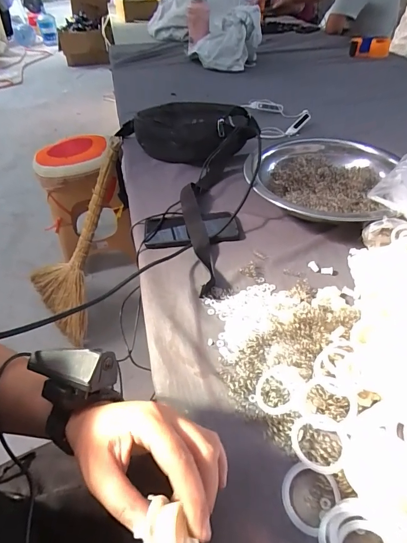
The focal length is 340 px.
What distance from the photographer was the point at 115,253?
1510 millimetres

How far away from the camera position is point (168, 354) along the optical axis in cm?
43.7

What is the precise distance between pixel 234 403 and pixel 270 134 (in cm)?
74.6

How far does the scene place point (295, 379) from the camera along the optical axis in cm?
39.5

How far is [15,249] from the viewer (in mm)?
1869

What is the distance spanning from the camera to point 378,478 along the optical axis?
1.031 ft

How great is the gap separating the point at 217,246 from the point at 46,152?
1.01 metres

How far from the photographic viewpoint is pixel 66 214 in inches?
51.88

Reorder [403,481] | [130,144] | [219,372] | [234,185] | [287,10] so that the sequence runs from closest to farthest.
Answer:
[403,481], [219,372], [234,185], [130,144], [287,10]

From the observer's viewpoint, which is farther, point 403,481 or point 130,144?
point 130,144

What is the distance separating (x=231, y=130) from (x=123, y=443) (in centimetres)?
67.1

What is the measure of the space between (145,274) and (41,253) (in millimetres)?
1524

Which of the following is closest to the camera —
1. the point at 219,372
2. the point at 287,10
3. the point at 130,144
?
the point at 219,372

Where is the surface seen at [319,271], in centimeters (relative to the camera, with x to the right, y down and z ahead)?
(17.9, 0.0, 53.9)

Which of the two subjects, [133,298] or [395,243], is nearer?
[395,243]

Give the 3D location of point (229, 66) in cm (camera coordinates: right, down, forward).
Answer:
(10.4, -81.3, 135.4)

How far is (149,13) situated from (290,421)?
2.69 metres

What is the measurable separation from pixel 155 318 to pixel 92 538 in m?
0.26

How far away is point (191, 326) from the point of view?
46.5cm

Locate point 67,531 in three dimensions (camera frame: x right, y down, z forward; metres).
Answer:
(-0.152, 0.291, 0.386)

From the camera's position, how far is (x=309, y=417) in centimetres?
35.3

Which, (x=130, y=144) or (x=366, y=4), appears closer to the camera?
(x=130, y=144)

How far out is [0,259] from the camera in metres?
1.87
